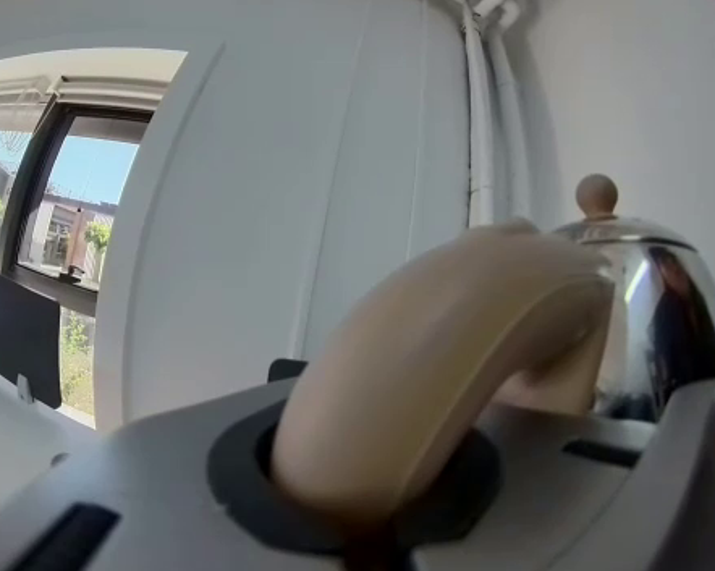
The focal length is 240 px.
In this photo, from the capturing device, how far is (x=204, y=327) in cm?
55.3

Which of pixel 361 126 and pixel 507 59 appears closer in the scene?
pixel 361 126

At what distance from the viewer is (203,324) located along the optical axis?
55.1 cm

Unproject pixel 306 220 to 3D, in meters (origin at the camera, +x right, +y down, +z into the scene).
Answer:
(-0.137, -0.173, 0.630)

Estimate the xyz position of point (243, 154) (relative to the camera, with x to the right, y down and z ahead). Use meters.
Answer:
(-0.309, -0.347, 0.559)

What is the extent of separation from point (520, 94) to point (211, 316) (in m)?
1.824

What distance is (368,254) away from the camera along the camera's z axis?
0.697 meters

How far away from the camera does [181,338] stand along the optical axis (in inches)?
20.96

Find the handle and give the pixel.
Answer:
(448,356)

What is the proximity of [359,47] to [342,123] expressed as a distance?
381 mm

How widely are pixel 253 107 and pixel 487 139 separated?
821mm

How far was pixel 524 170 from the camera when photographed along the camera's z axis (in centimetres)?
82.1

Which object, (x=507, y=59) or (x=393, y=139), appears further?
(x=507, y=59)

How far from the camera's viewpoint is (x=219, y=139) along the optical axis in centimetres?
53.2

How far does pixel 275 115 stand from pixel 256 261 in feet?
1.402

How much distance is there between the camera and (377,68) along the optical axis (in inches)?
26.82

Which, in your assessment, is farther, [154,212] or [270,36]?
[270,36]

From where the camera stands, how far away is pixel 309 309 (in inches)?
25.41
